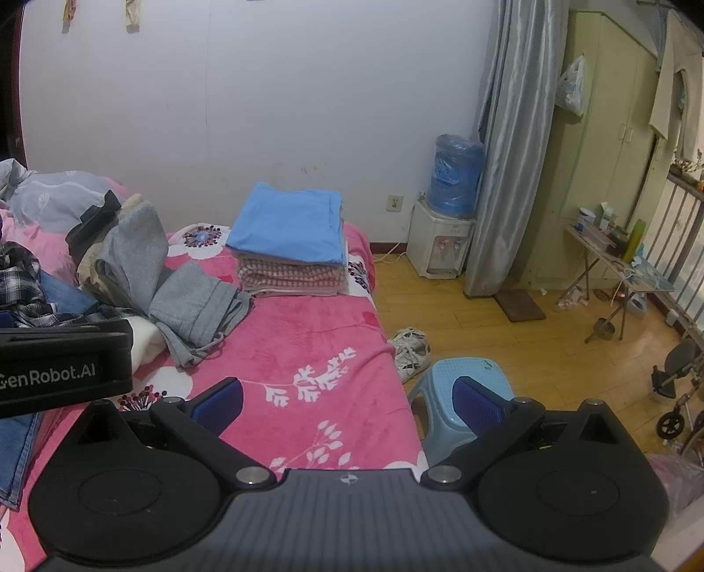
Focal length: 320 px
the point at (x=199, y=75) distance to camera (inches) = 40
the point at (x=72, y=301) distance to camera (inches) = 15
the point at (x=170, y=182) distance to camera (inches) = 51
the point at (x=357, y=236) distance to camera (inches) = 35
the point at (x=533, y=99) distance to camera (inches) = 37
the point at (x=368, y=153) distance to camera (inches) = 55
